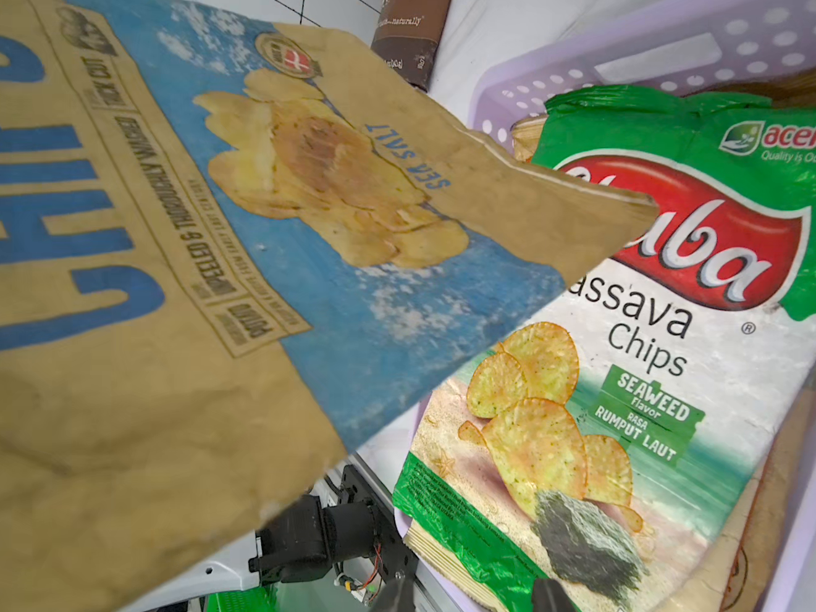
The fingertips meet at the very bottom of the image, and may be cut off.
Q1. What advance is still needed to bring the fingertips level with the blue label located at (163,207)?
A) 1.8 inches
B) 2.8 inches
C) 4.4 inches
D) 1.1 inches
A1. A

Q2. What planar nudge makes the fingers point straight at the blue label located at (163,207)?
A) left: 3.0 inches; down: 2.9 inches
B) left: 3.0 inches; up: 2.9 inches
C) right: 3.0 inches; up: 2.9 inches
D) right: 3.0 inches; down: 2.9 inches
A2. B

